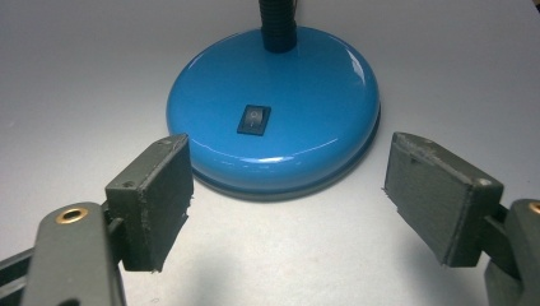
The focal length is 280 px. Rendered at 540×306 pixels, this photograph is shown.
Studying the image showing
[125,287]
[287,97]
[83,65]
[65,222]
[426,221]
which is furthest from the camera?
[83,65]

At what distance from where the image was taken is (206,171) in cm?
15.5

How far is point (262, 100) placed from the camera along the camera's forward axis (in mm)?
168

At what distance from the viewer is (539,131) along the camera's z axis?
16.4 cm

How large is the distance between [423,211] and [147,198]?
78 mm

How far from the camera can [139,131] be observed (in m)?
0.197

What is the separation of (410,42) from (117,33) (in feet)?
0.907

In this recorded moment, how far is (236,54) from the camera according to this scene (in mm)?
197

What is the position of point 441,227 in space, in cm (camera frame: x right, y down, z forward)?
(4.7, 2.1, 7.5)

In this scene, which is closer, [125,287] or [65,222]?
[65,222]

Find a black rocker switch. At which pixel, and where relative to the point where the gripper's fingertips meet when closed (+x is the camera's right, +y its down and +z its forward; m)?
(254, 120), offset (-0.018, -0.025, 0.046)

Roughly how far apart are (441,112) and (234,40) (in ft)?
0.499

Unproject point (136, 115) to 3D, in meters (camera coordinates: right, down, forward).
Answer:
(-0.099, -0.028, 0.207)

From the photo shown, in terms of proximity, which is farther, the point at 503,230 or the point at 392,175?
the point at 392,175

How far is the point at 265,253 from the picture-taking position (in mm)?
139

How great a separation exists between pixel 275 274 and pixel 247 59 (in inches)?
5.44

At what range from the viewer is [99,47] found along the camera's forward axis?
268 millimetres

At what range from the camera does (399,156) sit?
0.092 metres
